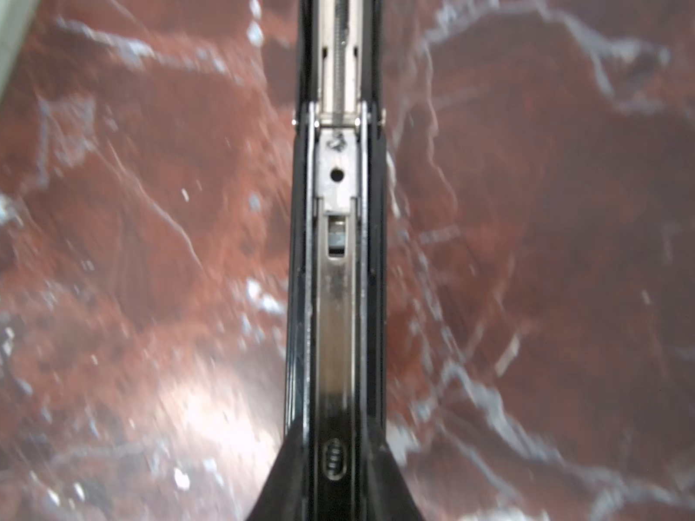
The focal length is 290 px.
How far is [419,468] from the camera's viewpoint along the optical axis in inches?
4.20

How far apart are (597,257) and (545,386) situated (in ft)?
0.149

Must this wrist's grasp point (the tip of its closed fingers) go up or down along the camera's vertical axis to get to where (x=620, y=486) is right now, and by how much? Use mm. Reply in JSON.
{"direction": "down", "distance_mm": 21}

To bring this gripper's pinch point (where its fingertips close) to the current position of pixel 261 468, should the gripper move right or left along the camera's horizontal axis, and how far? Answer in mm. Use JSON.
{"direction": "left", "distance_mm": 26}

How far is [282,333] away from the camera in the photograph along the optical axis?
10.8cm

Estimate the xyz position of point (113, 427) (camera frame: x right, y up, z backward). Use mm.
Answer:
(-91, -61, -109)

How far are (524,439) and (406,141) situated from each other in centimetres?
10.7

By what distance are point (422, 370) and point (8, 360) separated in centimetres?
16.3

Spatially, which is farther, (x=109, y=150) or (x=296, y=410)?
(x=109, y=150)

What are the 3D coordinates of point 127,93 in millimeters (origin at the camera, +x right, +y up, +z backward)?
(-86, 61, -110)

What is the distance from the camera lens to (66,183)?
0.361 ft

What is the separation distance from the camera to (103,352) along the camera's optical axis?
0.358ft

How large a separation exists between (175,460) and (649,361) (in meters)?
0.173

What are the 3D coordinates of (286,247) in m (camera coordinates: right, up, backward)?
(-0.023, 0.004, -0.108)

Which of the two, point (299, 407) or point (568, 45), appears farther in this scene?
point (568, 45)

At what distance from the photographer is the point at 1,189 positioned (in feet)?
0.362

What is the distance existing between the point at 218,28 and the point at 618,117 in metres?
0.147

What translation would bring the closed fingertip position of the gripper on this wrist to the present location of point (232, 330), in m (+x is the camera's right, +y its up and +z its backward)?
(-0.037, 0.026, -0.014)

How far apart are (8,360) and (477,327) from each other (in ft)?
0.601

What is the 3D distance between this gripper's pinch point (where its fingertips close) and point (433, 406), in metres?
0.039

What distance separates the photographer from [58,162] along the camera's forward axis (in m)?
0.110

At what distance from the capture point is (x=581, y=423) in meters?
0.106

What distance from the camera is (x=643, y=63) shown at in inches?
4.21

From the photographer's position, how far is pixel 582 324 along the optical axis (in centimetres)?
10.6

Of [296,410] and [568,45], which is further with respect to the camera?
[568,45]
